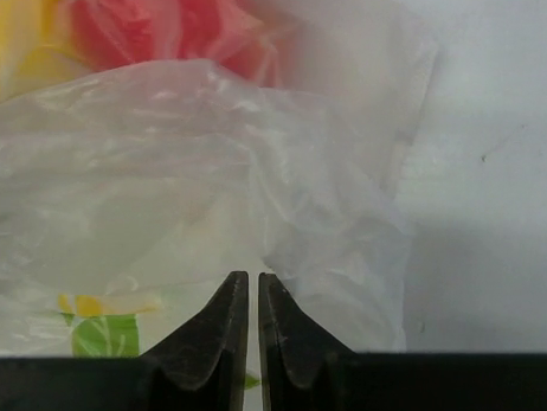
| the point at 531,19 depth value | 17.2 centimeters |
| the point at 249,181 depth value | 18.1 centimeters |
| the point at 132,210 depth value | 18.9 centimeters |
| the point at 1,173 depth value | 18.8 centimeters |
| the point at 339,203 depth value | 17.8 centimeters |
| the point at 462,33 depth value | 17.7 centimeters |
